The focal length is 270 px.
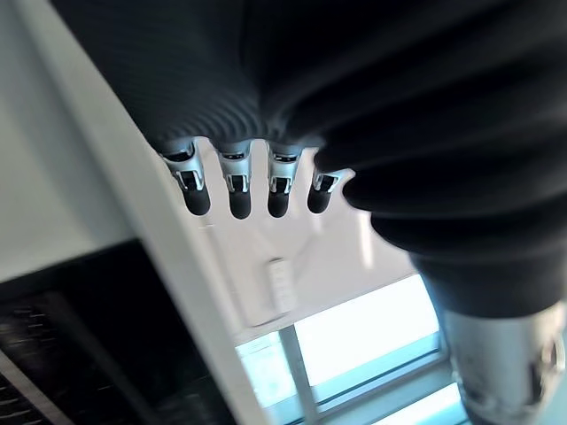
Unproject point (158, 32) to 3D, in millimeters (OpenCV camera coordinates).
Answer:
(-26, -38, 55)

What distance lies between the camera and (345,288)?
32.10 inches

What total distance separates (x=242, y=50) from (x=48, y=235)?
223 millimetres

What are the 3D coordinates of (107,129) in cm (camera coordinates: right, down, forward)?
(-11.7, -5.8, 17.4)

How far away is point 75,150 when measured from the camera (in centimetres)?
17.3

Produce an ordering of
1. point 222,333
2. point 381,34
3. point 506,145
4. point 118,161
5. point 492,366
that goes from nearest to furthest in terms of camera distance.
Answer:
point 381,34, point 506,145, point 492,366, point 118,161, point 222,333

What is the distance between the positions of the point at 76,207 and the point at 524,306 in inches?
10.17

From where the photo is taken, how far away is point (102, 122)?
0.564 feet

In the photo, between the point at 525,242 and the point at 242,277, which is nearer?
the point at 525,242

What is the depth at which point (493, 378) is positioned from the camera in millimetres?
131

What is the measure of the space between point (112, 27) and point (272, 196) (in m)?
0.126

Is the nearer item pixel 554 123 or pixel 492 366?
pixel 554 123

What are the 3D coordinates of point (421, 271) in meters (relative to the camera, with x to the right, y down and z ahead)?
(0.055, 0.021, 0.111)

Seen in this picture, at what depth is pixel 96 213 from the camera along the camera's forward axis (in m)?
0.195

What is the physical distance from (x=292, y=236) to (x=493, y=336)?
2.037 ft

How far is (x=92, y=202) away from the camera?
190mm

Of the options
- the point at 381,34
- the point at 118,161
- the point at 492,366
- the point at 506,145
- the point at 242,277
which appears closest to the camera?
the point at 381,34

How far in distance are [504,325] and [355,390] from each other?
131.1 cm

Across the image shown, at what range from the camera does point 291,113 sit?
0.222 feet

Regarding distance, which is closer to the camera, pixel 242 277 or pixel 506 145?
pixel 506 145

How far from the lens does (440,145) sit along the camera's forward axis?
0.198 feet

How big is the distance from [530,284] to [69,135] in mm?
247

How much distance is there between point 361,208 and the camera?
82mm
